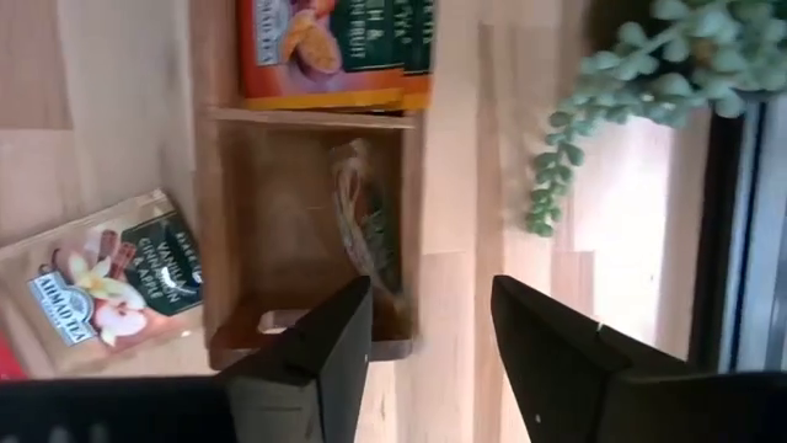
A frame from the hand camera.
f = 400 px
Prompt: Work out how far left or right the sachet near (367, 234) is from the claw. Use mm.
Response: Left by 23 mm.

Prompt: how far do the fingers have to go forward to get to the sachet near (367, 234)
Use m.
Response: 0.042 m.

